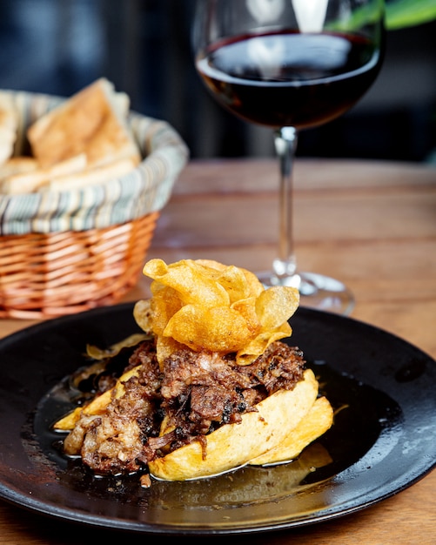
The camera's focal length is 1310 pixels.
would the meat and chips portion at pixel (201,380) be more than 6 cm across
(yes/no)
yes
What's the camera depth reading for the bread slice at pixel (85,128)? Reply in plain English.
The camera depth at the bread slice at pixel (85,128) is 90.9 cm.
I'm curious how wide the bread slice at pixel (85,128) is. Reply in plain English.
The true width of the bread slice at pixel (85,128) is 6.9 cm.
